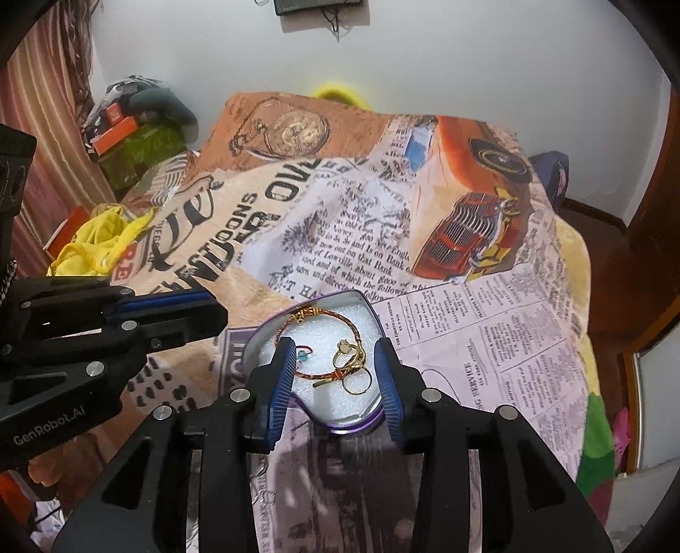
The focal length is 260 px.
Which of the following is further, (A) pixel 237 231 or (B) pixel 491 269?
(A) pixel 237 231

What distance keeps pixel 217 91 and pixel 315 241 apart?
4.916 ft

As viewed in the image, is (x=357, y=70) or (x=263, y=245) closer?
(x=263, y=245)

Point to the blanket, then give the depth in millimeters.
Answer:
[488, 341], 177 millimeters

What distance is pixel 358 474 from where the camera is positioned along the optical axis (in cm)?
13.0

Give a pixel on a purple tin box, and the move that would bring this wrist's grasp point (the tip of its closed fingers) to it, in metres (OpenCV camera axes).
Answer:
[352, 426], offset (0.010, 0.045, 0.003)

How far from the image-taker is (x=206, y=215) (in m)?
0.306

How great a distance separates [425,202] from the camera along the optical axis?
0.276 meters

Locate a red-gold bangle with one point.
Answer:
[323,317]

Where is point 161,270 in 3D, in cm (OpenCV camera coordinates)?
(-18.3, -1.2, 24.0)

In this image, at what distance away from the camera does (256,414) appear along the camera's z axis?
0.070m

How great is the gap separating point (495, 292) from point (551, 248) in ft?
0.500

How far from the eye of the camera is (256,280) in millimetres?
232

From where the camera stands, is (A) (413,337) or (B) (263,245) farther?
(B) (263,245)

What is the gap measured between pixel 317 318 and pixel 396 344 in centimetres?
6.4

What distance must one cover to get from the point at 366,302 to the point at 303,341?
0.173ft

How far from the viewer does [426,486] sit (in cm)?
4.6

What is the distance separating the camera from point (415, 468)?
12.9 cm

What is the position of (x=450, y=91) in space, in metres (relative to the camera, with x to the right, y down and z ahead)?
(0.556, -0.892, 0.899)

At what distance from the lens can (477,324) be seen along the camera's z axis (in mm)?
187
